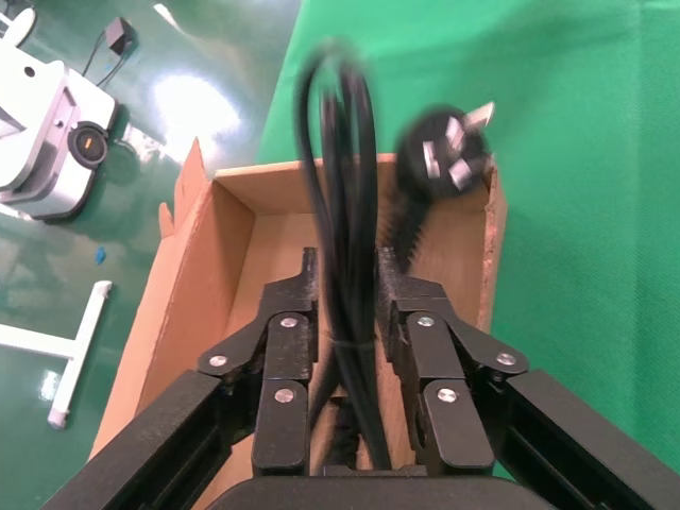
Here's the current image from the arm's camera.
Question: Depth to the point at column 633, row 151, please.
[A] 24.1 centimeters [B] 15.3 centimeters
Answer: A

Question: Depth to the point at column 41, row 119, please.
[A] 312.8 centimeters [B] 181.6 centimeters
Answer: B

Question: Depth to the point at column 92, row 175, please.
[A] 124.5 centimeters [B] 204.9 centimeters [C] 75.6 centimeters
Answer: B

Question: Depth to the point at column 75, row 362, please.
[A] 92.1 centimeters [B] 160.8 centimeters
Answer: B

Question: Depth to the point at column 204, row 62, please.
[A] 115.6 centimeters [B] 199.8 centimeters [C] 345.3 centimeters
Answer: B

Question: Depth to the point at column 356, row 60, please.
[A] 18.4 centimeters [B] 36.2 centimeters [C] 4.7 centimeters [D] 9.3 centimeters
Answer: B

